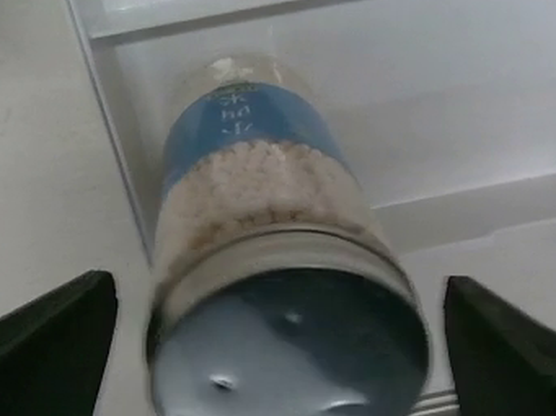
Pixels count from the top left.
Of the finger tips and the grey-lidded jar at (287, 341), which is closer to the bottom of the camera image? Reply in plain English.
The grey-lidded jar at (287, 341) is closer to the bottom edge than the finger tips.
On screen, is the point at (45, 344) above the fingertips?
No.
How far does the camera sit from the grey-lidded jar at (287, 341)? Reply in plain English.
The grey-lidded jar at (287, 341) appears at a camera distance of 122 millimeters.
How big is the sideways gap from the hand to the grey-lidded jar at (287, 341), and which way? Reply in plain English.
Laterally, the grey-lidded jar at (287, 341) lies away from the gripper tips by 3 millimeters to the right.
